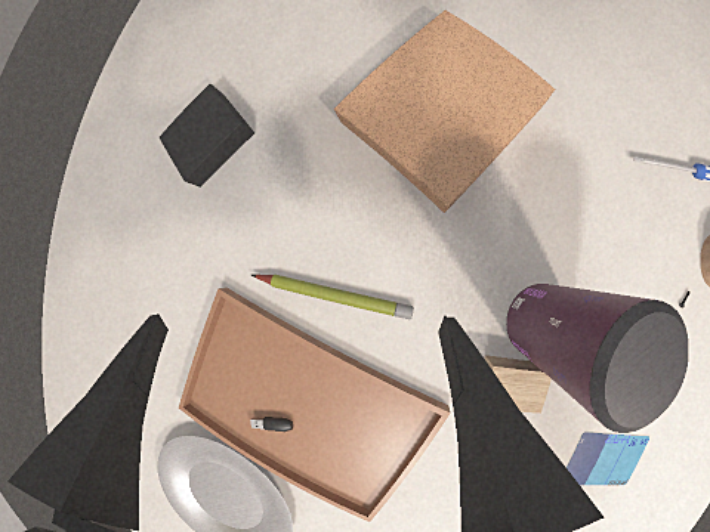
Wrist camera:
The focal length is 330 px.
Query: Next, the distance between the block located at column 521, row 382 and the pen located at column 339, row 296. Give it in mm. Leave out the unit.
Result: 139
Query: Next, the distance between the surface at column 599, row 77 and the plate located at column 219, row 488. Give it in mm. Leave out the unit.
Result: 522
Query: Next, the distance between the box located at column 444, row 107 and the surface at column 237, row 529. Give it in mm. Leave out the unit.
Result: 431
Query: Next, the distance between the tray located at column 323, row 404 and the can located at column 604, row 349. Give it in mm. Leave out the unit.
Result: 203
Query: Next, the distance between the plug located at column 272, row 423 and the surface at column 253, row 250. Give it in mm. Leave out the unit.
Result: 140
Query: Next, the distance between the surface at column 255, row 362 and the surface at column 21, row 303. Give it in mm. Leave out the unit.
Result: 2249
